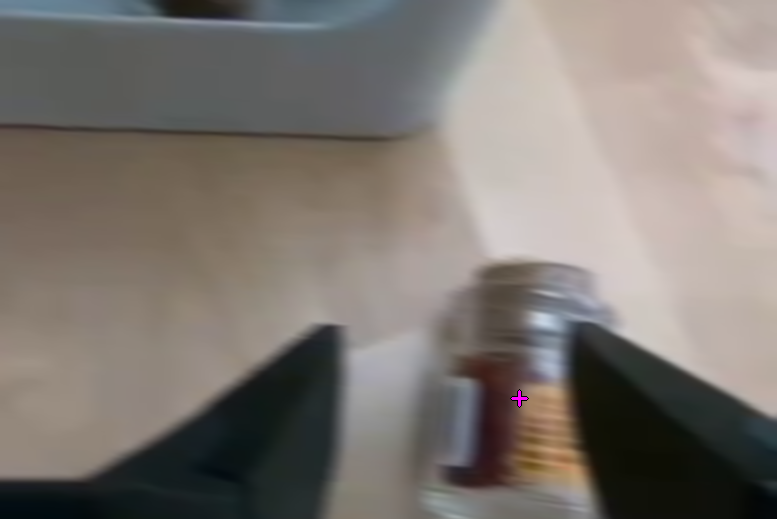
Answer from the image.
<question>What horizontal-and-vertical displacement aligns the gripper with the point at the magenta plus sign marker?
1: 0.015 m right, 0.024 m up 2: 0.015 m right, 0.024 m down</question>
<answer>2: 0.015 m right, 0.024 m down</answer>
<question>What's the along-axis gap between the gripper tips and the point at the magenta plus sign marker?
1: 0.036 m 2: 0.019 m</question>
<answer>2: 0.019 m</answer>
